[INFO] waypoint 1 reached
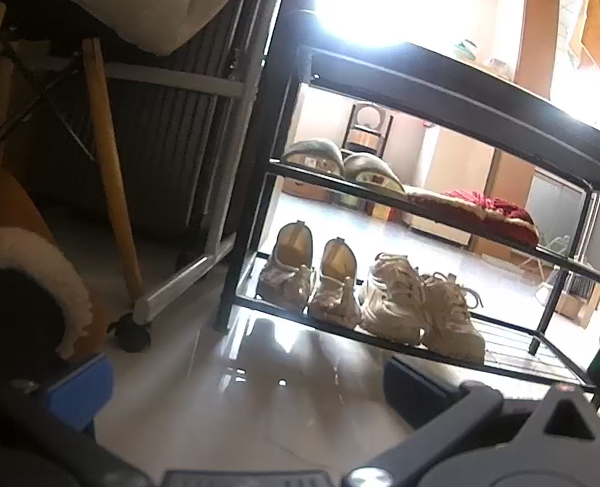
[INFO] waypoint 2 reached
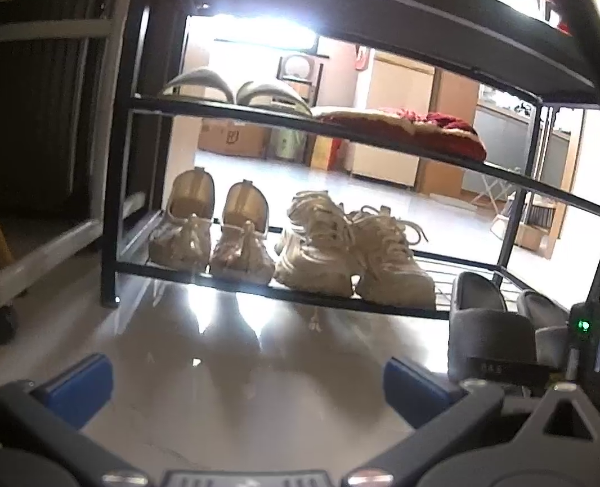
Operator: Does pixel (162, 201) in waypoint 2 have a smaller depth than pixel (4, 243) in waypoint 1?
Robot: No
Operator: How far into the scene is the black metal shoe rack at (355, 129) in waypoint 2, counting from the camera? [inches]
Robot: 19.3 in
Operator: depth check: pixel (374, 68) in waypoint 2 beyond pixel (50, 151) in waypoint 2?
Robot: Yes
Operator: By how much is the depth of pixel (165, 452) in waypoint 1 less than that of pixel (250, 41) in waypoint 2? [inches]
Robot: 104.8 in
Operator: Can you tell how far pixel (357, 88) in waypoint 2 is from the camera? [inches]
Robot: 120.5 in
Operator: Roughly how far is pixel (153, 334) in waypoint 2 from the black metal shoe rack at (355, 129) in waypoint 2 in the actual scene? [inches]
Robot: 13.2 in
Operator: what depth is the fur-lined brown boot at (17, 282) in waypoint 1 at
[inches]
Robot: 13.3 in
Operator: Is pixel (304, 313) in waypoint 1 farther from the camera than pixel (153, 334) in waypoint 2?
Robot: Yes
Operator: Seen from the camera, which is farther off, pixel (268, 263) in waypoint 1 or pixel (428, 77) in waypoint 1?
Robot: Pixel (268, 263) in waypoint 1
